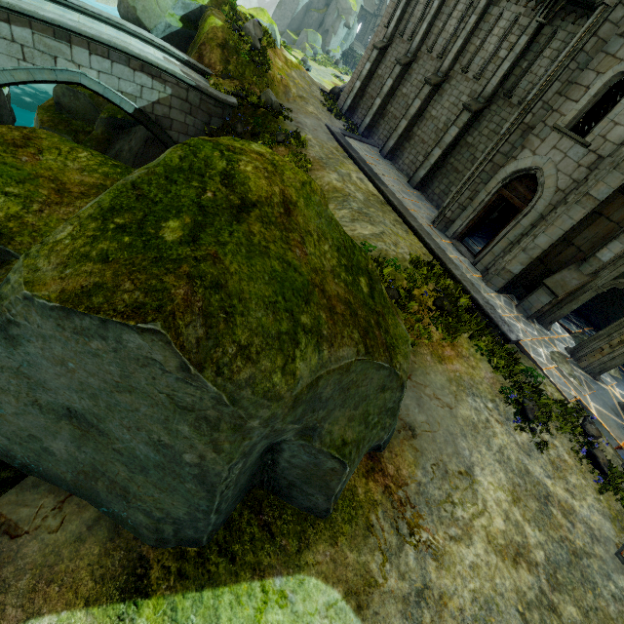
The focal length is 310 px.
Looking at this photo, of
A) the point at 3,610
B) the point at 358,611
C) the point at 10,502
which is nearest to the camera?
the point at 3,610

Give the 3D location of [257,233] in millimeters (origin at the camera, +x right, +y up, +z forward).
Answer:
(-566, 821, 3264)

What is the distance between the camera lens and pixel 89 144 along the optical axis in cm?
1794

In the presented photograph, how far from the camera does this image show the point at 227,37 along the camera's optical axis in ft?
54.9

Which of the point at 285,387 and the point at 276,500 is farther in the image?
the point at 276,500

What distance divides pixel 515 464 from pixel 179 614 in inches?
280

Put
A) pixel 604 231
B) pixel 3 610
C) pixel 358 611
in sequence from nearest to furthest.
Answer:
pixel 3 610, pixel 358 611, pixel 604 231

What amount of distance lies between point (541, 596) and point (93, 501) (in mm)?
7168

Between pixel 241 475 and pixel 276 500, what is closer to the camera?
pixel 241 475

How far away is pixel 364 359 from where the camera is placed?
408 cm

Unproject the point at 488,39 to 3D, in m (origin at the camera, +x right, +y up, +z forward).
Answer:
(8.49, 13.08, 14.98)

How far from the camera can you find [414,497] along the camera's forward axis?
5516 millimetres

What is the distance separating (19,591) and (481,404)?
8.74 meters

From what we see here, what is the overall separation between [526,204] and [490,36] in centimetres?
962

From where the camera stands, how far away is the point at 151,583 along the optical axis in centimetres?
348

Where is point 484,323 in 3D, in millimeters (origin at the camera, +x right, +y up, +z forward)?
(5485, -357, 9945)

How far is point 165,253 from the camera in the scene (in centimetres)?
279

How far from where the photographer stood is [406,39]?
19.1m

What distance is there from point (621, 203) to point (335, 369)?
1254cm

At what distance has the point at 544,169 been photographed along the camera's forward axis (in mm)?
11195

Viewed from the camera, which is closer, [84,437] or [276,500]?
[84,437]

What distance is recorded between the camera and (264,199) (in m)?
3.51

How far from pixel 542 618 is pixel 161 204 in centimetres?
824
